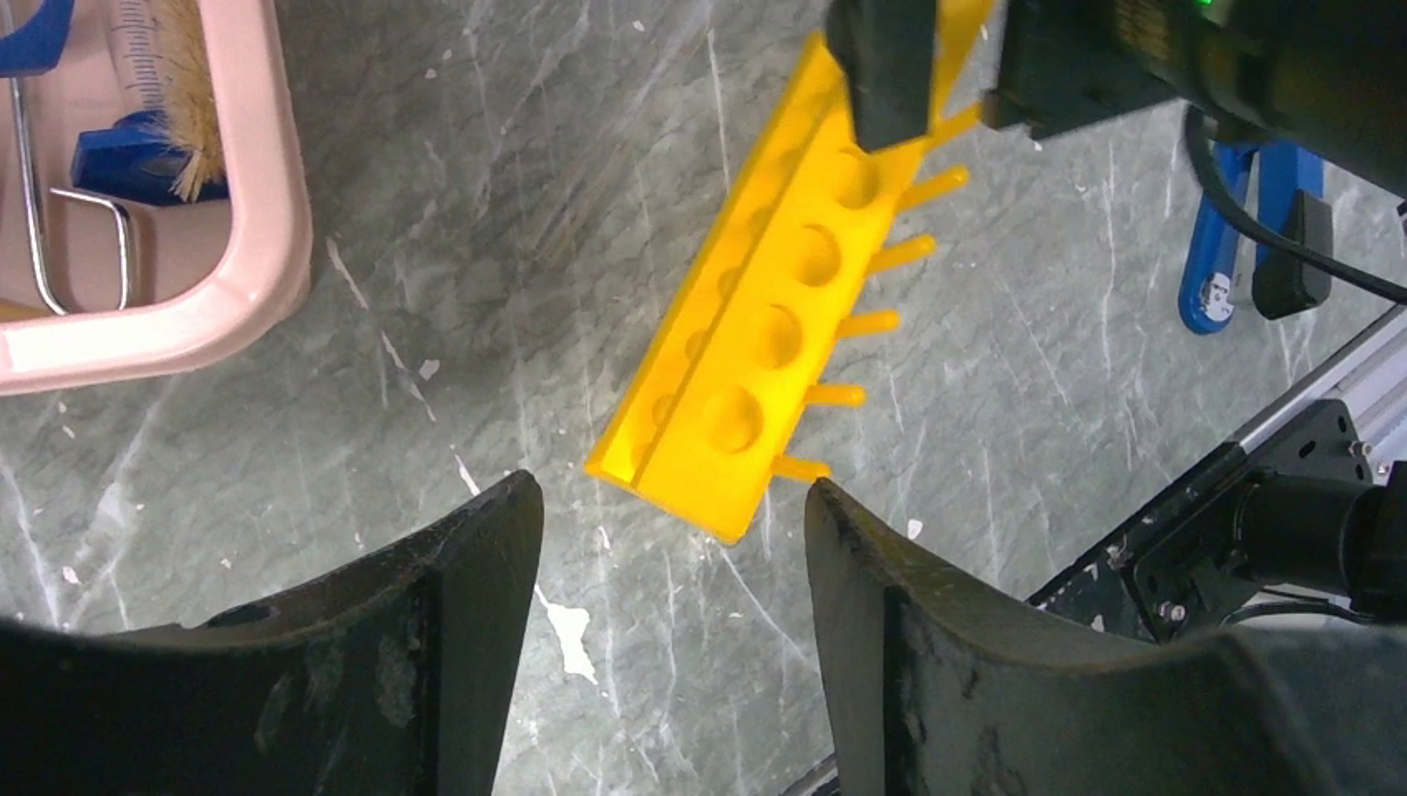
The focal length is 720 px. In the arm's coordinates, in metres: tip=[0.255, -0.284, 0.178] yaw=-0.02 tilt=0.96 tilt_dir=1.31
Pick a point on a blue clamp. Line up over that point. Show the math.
Blue clamp: at (1291, 166)
Going straight down, the gripper lands at: (563, 455)
Offset right in the picture ≈ 0.383 m
Offset up in the picture ≈ 0.157 m
Picture right, in the arm's axes = (cos(yaw), sin(yaw)) = (cos(-0.02), sin(-0.02)) = (1.000, -0.020)
Picture up, in the arm's axes = (-sin(yaw), cos(yaw)) = (0.020, 1.000)
Move = offset right × picture right + offset up × picture up = 0.383 × (1.000, -0.020) + 0.157 × (0.020, 1.000) = (0.386, 0.149) m
Target = tip + move = (0.255, -0.284) + (0.386, 0.149) = (0.641, -0.135) m
Distance to move = √(0.386² + 0.149²) = 0.414 m
Lined up before moving (within 0.02 m)? 0.414 ≥ 0.02, so no
